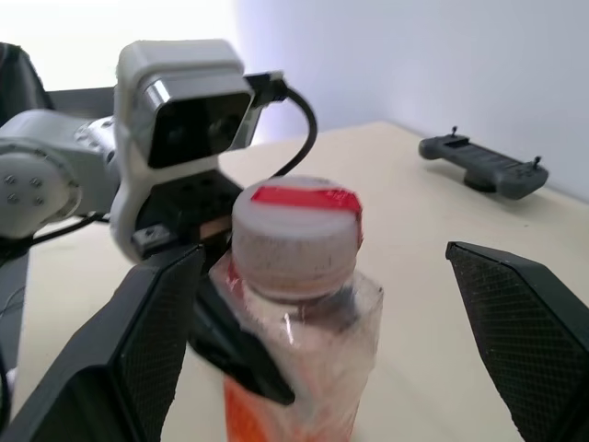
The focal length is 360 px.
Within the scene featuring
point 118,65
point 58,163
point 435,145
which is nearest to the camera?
point 118,65

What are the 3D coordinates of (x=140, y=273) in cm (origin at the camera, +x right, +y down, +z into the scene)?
(-3.2, 1.1, 7.6)

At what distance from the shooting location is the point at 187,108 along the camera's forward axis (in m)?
0.132

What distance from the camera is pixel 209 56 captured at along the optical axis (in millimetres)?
141

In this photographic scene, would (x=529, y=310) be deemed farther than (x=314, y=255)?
No

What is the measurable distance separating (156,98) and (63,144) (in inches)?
5.10

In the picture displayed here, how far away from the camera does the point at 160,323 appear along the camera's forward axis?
71mm

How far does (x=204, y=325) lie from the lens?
0.408 feet

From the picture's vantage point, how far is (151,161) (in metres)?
0.151

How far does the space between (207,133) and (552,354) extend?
0.439ft

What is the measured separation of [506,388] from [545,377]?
0.042ft

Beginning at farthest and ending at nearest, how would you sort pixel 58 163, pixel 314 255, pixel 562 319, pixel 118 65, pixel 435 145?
pixel 435 145 → pixel 58 163 → pixel 118 65 → pixel 314 255 → pixel 562 319

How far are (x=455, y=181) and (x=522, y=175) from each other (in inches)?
4.83

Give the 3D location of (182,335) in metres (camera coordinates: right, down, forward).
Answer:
(-0.025, 0.026, 0.082)

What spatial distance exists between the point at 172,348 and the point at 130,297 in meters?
0.015

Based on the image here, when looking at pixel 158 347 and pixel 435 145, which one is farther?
pixel 435 145

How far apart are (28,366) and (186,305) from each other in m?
0.329

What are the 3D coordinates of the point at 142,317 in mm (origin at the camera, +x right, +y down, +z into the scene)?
(-27, 17, 64)

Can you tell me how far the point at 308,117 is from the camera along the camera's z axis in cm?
20.5

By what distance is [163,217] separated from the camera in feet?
0.532

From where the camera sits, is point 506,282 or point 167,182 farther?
point 167,182

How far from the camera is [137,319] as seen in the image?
0.063 m

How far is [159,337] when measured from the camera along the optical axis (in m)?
0.070
